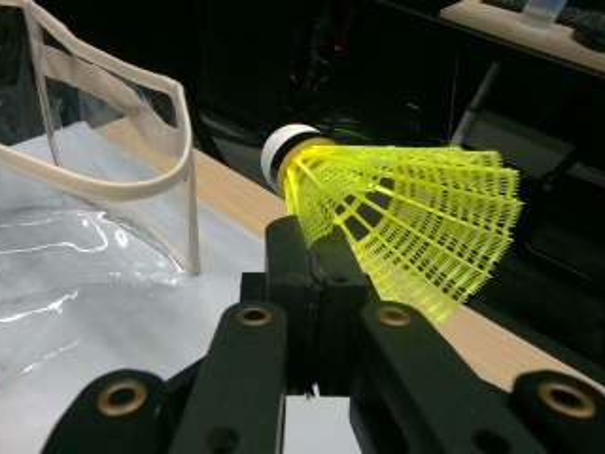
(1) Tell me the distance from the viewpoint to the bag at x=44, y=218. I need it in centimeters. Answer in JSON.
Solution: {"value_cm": 41.8}
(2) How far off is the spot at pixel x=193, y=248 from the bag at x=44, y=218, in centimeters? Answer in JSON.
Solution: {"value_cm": 18.3}
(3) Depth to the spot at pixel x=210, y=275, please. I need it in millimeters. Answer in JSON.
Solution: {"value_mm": 412}
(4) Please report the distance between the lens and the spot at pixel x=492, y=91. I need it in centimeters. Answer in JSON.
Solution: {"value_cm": 145.8}
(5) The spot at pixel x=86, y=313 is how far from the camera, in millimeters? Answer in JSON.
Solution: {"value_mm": 352}
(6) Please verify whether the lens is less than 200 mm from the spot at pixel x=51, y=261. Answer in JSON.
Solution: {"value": false}
